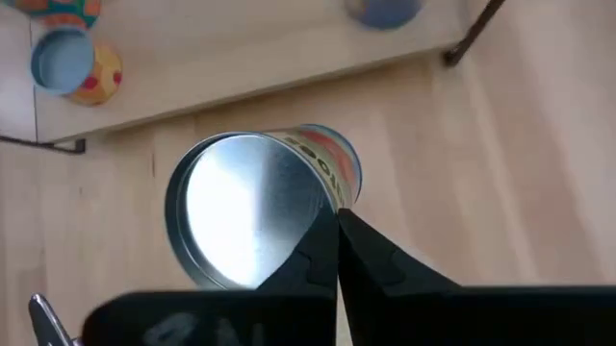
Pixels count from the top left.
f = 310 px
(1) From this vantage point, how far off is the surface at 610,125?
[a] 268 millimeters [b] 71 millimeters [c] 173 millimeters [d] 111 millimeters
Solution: [a]
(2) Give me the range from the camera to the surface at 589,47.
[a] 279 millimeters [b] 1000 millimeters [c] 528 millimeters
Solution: [a]
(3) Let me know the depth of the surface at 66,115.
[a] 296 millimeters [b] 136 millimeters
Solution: [a]
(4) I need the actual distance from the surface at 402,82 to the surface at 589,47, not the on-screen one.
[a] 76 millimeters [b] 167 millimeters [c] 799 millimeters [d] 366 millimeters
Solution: [b]
